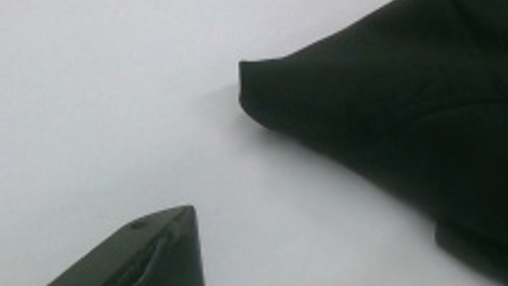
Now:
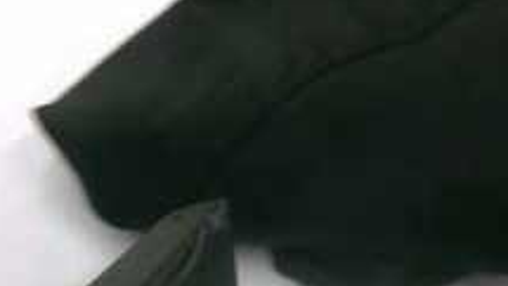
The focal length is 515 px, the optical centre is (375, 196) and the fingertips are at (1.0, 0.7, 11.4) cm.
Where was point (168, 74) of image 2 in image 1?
[335, 70]
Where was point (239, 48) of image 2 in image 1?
[392, 66]
